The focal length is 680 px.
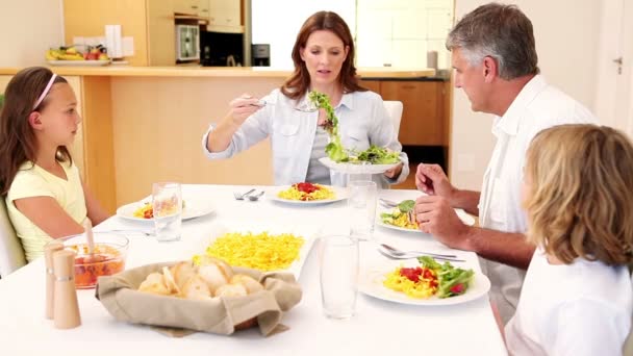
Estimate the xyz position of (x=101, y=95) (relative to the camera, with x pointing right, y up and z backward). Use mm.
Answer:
(-1342, 517, -4254)

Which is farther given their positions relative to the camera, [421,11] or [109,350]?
[421,11]

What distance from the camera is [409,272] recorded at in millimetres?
1387

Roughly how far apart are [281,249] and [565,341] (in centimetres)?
64

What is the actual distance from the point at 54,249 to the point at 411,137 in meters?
6.01

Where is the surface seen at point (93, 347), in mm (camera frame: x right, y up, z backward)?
(-361, -273, -1102)

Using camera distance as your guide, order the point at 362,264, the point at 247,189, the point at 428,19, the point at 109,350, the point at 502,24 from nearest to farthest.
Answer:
1. the point at 109,350
2. the point at 362,264
3. the point at 502,24
4. the point at 247,189
5. the point at 428,19

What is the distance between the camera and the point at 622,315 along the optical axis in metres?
1.17

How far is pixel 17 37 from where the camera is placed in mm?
4605

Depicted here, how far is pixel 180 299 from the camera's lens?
1.12 meters

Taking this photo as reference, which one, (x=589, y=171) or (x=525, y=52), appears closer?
(x=589, y=171)

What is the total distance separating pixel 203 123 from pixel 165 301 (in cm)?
332

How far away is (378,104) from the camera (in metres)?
2.81

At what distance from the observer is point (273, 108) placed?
2.78 meters

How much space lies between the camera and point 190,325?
3.73 feet

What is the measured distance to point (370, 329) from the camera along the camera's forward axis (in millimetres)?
1188

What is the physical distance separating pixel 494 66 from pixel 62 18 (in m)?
4.18

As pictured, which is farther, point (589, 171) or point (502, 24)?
point (502, 24)

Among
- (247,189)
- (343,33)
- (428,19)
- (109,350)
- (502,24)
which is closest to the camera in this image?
(109,350)

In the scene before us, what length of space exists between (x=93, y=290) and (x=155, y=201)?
0.36 m

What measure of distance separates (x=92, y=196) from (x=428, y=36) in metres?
6.15

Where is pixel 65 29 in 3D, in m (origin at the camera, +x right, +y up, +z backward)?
(-1.93, 1.14, -5.23)

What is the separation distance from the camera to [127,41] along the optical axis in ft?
17.6
